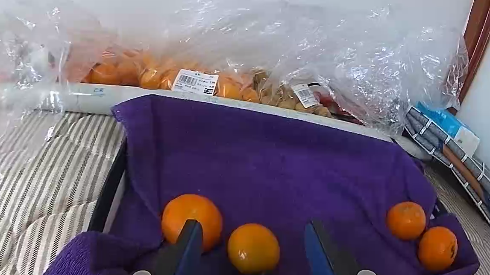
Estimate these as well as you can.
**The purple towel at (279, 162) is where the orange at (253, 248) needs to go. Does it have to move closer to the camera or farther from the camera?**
farther

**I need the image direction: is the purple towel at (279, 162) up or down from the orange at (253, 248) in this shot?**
up

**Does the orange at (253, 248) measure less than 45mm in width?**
yep

